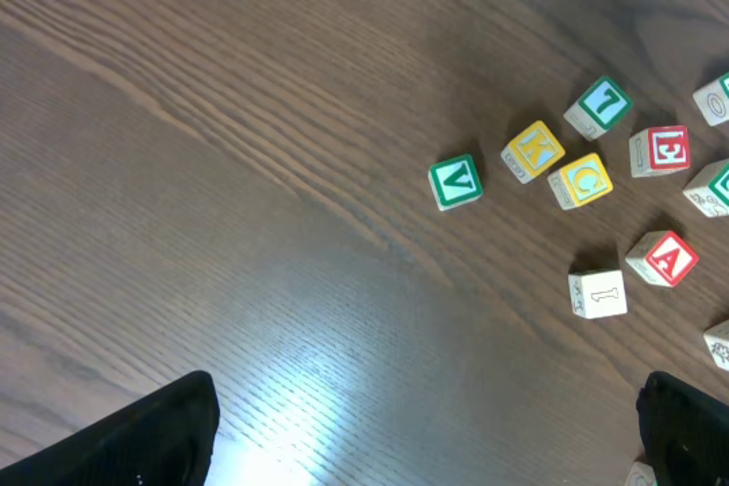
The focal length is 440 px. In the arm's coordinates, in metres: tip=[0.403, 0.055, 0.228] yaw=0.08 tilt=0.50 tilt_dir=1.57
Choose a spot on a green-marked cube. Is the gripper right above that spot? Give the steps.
Green-marked cube: at (455, 184)
Spot straight below the gripper: (408, 302)
Gap right in the image ~ 0.031 m
Gap up in the image ~ 0.084 m
Image right, in the arm's axes = (cos(yaw), sin(yaw)) = (cos(0.08), sin(0.08)) = (0.997, 0.080)
Image up, in the arm's axes = (-sin(yaw), cos(yaw)) = (-0.080, 0.997)
Move = gap right * image right + gap up * image up = 0.031 * (0.997, 0.080) + 0.084 * (-0.080, 0.997) = (0.024, 0.086) m
Goal = tip + move = (0.403, 0.055) + (0.024, 0.086) = (0.427, 0.141) m
Length of the move = sqrt(0.024**2 + 0.086**2) = 0.089 m
Lined up (within 0.02 m)? 0.089 >= 0.02, so no
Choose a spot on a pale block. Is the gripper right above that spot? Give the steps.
Pale block: at (597, 288)
Spot straight below the gripper: (408, 302)
Gap right in the image ~ 0.130 m
Gap up in the image ~ 0.013 m
Image right, in the arm's axes = (cos(yaw), sin(yaw)) = (cos(0.08), sin(0.08)) = (0.997, 0.080)
Image up, in the arm's axes = (-sin(yaw), cos(yaw)) = (-0.080, 0.997)
Move = gap right * image right + gap up * image up = 0.130 * (0.997, 0.080) + 0.013 * (-0.080, 0.997) = (0.129, 0.023) m
Goal = tip + move = (0.403, 0.055) + (0.129, 0.023) = (0.532, 0.078) m
Length of the move = sqrt(0.129**2 + 0.023**2) = 0.131 m
Lined up (within 0.02 m)? 0.131 >= 0.02, so no
